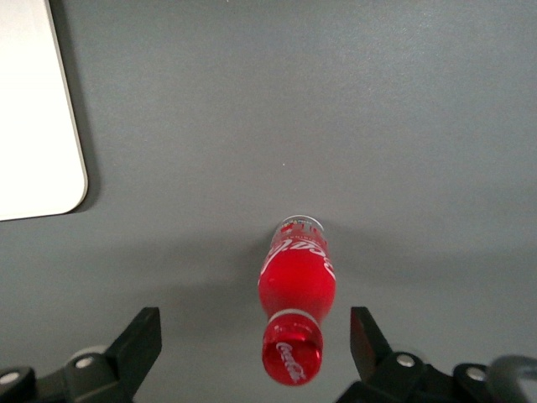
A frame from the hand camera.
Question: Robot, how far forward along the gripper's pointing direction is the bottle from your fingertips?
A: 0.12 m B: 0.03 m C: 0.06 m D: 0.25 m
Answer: B

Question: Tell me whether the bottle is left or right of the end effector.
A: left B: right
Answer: B

